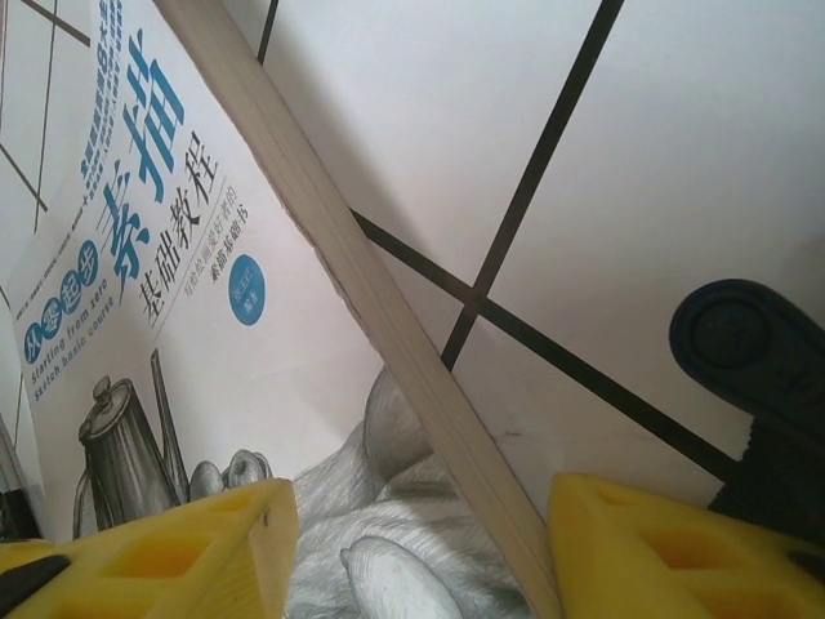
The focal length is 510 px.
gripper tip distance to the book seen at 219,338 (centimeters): 8.0
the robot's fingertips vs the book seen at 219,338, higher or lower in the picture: lower
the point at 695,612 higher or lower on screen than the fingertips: lower
